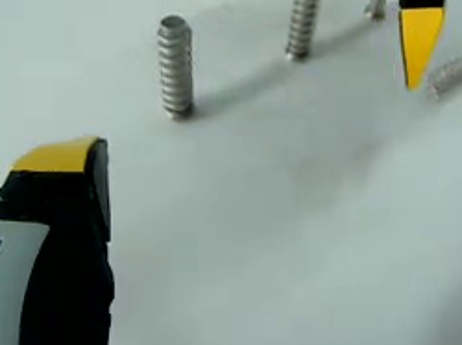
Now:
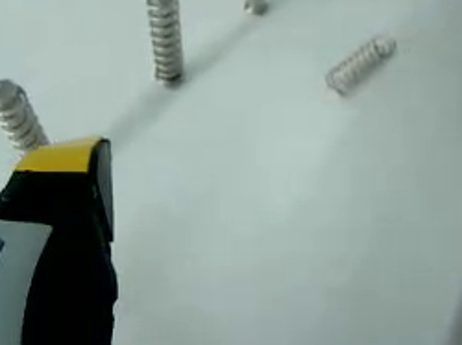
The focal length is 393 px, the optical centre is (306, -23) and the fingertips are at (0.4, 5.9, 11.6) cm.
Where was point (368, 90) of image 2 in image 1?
[457, 100]
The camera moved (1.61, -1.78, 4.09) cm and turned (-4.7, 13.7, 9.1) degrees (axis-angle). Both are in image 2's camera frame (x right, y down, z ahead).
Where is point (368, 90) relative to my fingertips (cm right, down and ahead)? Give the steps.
Same point in image 1: (457, 100)
Lens distortion: too large to triangulate
Depth: about 21.2 cm
Right of the camera: about 3.5 cm
Down from the camera: about 6.4 cm
From the fingertips = (right, down, depth) - fingertips = (3.5, 6.4, 21.2) - (0.4, 5.9, 11.6) = (3.1, 0.5, 9.6) cm
Between the fingers? no
